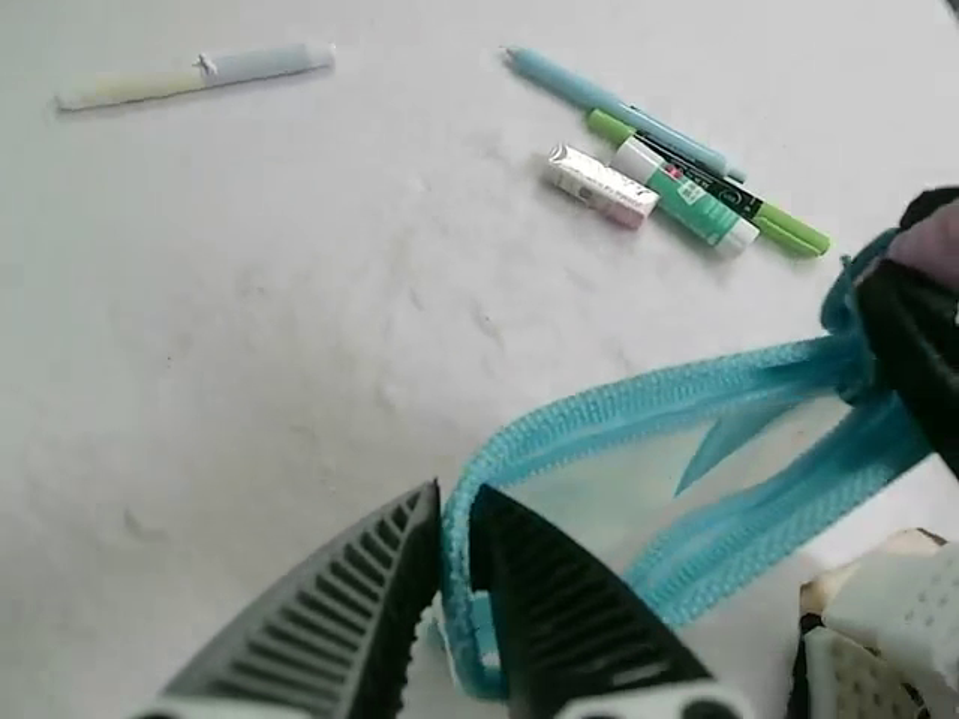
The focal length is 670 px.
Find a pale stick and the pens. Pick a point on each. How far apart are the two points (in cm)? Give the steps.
Pale stick: pixel (195, 75), depth ≈ 34.0 cm
Pens: pixel (682, 165), depth ≈ 33.3 cm
Difference across the image ≈ 24.6 cm
Depth difference = 34.0 - 33.3 = 0.7 cm
Total distance = √(difference across the image² + depth difference²) = √(24.6² + 0.7²) = 24.6 cm
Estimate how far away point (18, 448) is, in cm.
29.9
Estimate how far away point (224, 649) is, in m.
0.09
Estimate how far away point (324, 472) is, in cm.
30.2
